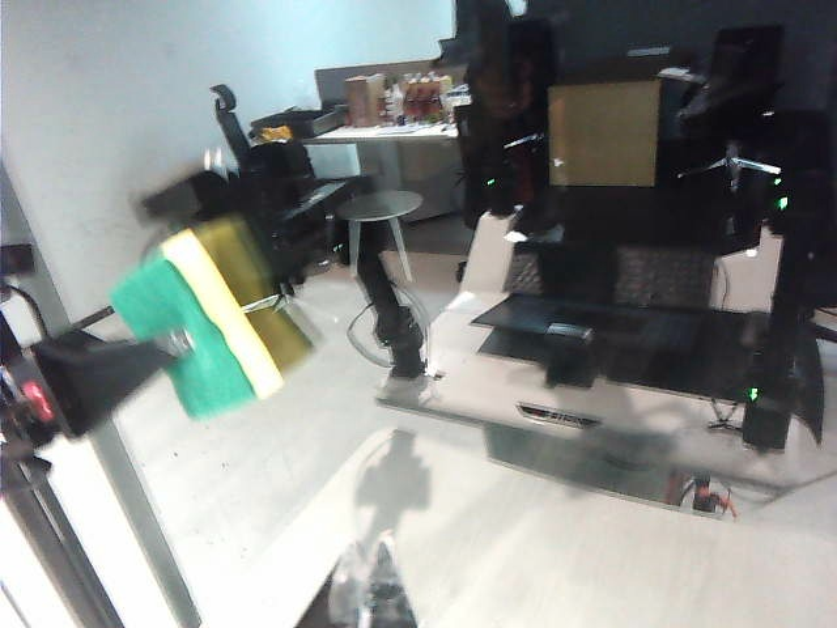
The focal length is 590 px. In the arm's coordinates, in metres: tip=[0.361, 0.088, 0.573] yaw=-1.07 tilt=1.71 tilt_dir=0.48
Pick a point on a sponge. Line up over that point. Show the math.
Sponge: at (207, 323)
Going straight down, the gripper lands: below the picture
Error right in the picture: about -0.136 m
Error up in the picture: about 0.257 m
Picture right, in the arm's axes = (cos(yaw), sin(yaw)) = (cos(-1.07), sin(-1.07)) = (0.480, -0.877)
Picture up, in the arm's axes = (-sin(yaw), cos(yaw)) = (0.877, 0.480)
Move = error right * picture right + error up * picture up = -0.136 * (0.480, -0.877) + 0.257 * (0.877, 0.480) = (0.160, 0.243) m
Goal = tip + move = (0.361, 0.088) + (0.160, 0.243) = (0.521, 0.331) m
Length of the move = sqrt(0.160^2 + 0.243^2) = 0.291 m
Lined up already (within 0.02 m)? 0.291 >= 0.02, so no
